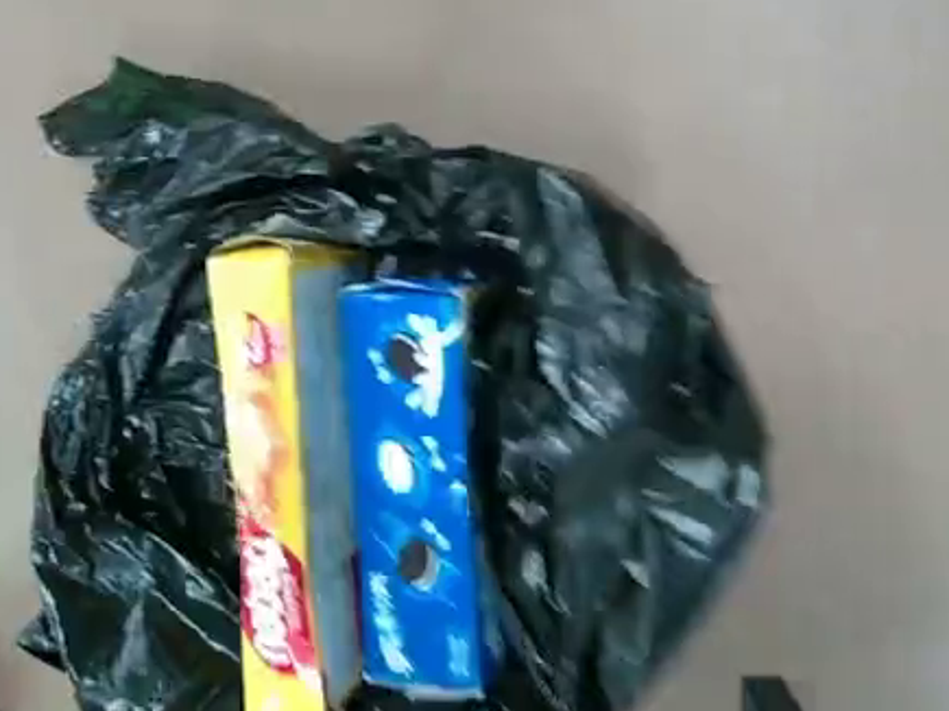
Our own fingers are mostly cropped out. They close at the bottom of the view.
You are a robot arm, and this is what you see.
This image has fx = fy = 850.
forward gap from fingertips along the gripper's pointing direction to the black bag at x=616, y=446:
13.0 cm
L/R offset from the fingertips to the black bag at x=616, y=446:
right: 3.1 cm
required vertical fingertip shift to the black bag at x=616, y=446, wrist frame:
up: 2.4 cm
